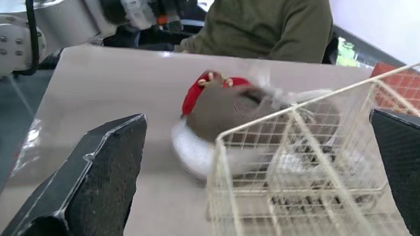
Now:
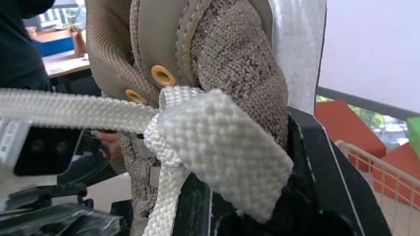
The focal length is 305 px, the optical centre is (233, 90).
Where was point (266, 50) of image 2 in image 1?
moved
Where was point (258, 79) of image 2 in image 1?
moved
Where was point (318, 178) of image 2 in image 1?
on the gripper
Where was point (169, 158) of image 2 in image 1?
moved
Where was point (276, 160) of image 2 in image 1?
moved
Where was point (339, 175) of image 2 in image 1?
on the gripper
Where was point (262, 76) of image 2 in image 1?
moved
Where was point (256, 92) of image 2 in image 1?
moved
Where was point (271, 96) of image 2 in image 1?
moved
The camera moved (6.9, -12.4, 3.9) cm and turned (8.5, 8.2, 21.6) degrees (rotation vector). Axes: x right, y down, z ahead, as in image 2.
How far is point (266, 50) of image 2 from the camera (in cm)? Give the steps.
Match in image 1: it moved, so can't triangulate
Depth ≈ 6.9 cm
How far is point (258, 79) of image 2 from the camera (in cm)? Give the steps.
Match in image 1: it moved, so can't triangulate
Depth ≈ 6.6 cm
